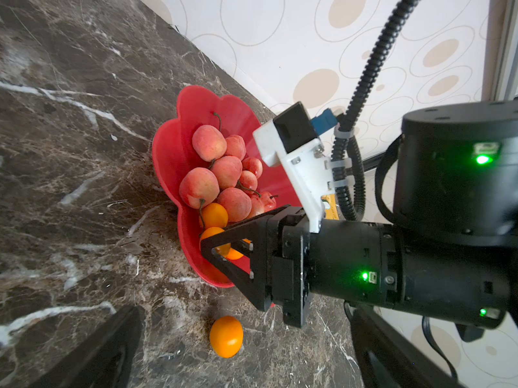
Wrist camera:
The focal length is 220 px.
Q: Give me the in-plane correction for aiming the gripper at the bowl at <172, 151>. Tell me briefly.
A: Move the gripper 73 millimetres to the left and 24 millimetres up.
Q: How far should I advance the hand so its fingertips are level with the bowl at <172, 151>? Tell me briefly.
A: Estimated 154 millimetres.
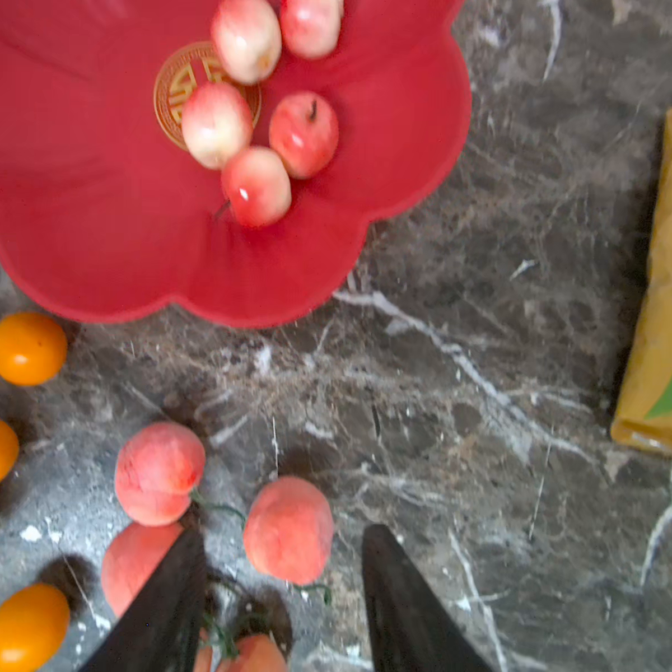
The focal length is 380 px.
Q: How far should I advance the hand so its fingertips are level with the peaches? Tell me briefly.
A: Estimated 58 millimetres.
